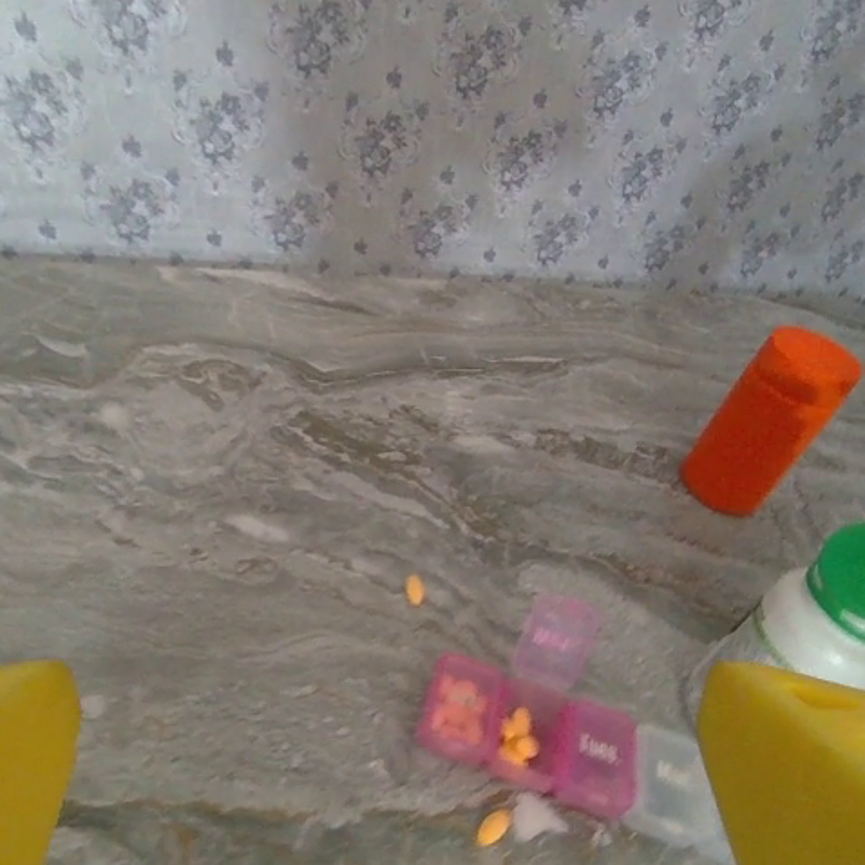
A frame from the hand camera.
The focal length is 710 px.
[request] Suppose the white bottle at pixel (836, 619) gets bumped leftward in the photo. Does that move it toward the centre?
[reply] Yes
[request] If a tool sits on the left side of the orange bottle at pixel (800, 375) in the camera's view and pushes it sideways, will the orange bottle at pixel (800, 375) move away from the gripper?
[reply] Yes
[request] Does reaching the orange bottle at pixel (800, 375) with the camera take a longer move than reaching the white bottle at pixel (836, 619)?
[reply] Yes
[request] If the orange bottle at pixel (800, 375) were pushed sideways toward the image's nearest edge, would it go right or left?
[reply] Right
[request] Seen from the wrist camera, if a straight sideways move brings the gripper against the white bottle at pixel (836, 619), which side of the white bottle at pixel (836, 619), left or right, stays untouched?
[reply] Right
